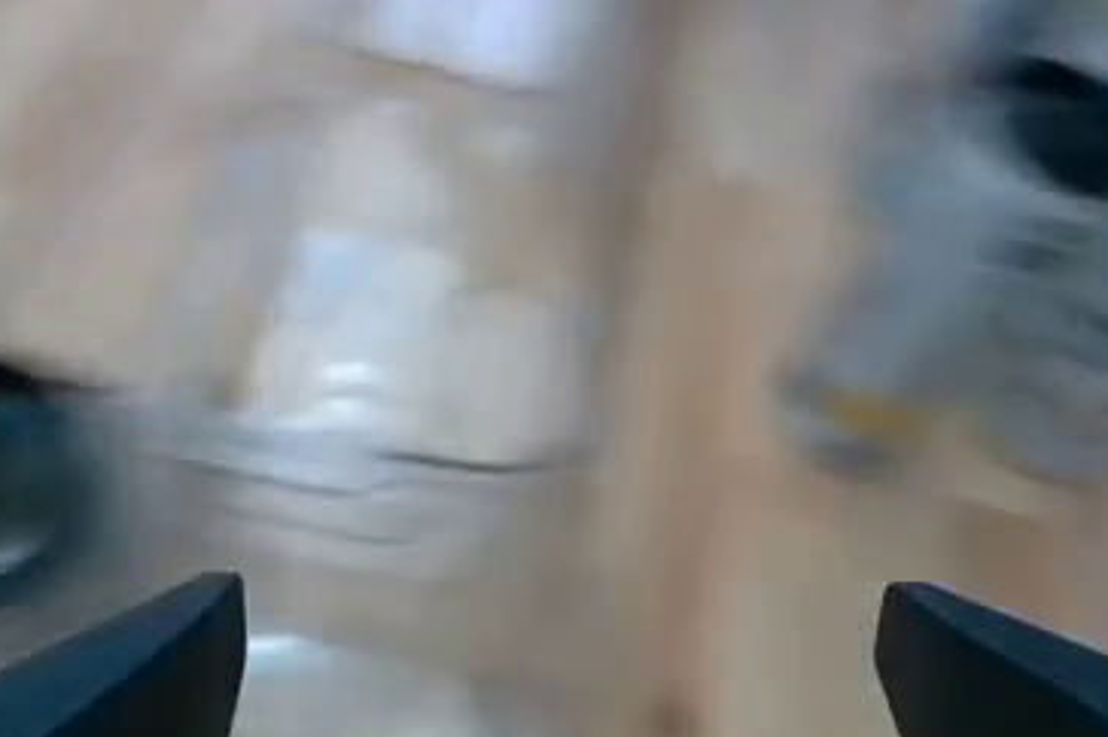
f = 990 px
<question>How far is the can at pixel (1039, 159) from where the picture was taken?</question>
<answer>Approx. 26 cm.</answer>
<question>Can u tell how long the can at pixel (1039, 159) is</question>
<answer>Approx. 16 cm.</answer>
